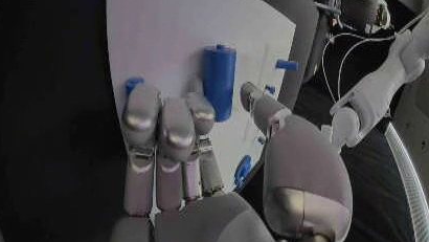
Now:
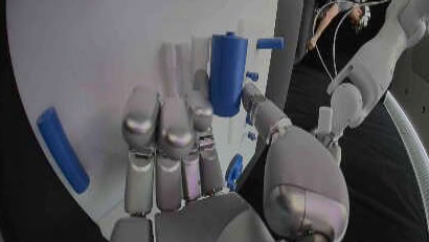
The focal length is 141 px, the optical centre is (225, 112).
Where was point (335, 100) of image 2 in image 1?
[335, 120]
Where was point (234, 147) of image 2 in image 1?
[246, 147]
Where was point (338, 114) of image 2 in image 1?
[337, 133]
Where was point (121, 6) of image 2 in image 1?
[198, 20]
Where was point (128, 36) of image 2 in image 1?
[198, 42]
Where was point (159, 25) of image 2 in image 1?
[218, 40]
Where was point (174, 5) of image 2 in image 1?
[228, 27]
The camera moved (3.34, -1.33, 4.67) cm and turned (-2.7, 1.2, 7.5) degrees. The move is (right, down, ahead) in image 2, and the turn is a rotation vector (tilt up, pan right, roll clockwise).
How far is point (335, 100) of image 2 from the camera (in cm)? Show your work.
Match in image 1: (335, 120)
Lens distortion: too large to triangulate
Estimated depth ≈ 26.1 cm
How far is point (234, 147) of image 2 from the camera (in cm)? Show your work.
Match in image 1: (246, 147)
Lens distortion: too large to triangulate
Estimated depth ≈ 30.2 cm
